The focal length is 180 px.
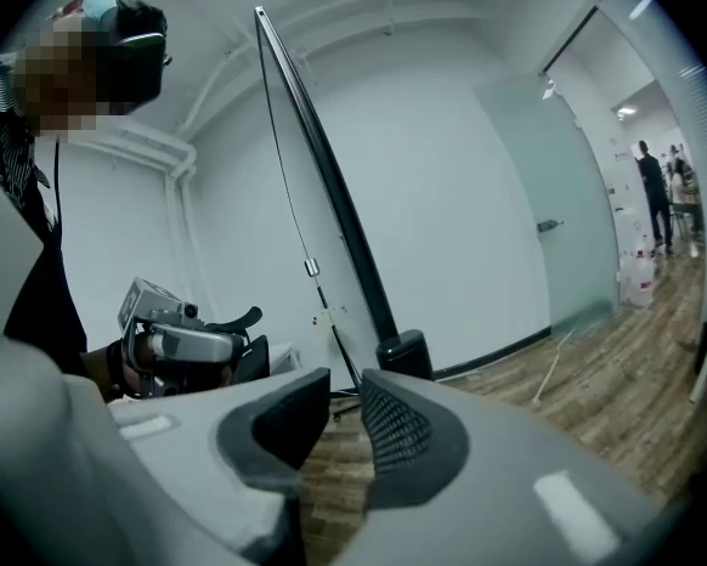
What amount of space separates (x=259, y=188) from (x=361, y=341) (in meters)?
1.679

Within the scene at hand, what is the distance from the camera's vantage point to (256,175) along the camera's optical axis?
1.468 metres

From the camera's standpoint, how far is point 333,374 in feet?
5.246

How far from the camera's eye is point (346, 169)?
51.82 inches

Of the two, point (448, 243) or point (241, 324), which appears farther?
point (448, 243)

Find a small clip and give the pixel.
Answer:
(309, 264)

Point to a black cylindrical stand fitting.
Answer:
(402, 352)

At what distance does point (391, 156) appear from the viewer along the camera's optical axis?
49.04 inches

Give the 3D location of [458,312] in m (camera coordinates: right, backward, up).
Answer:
(0.818, -1.323, -0.234)

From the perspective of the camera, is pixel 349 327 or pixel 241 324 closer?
pixel 241 324

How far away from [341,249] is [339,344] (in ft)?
2.601

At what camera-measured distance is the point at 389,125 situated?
1207 mm

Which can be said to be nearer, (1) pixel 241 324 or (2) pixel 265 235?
(1) pixel 241 324

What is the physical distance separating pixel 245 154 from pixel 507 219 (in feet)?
8.061

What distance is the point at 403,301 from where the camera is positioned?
4.530 feet

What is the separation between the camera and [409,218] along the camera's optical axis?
129.3 cm

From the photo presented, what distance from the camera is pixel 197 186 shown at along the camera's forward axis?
1.584 meters

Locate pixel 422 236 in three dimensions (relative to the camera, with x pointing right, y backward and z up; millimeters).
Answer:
(511, -1297, 344)

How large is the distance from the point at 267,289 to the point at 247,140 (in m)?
1.593
